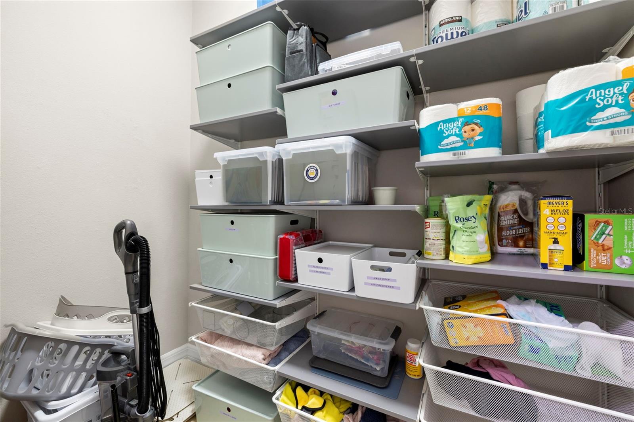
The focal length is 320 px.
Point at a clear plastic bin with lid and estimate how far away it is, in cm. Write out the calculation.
Location: (328, 172)
Edge pixels: (285, 172), (373, 170)
Size in the image = sqrt((373 - 285)^2 + (172 - 170)^2) = 88 px
Physical size: about 32.1 cm
Distance from the camera = focal length * physical size / size in the image = 320 * 32.1 / 88 = 116.7 cm
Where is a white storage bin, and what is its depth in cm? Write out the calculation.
Location: (349, 103)
Edge pixels: (287, 116), (412, 93)
Size in the image = sqrt((412 - 287)^2 + (116 - 93)^2) = 127 px
Physical size: about 45.5 cm
Distance from the camera = focal length * physical size / size in the image = 320 * 45.5 / 127 = 114.6 cm
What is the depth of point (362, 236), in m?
1.406
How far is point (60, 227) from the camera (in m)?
1.323
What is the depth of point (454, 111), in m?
0.945
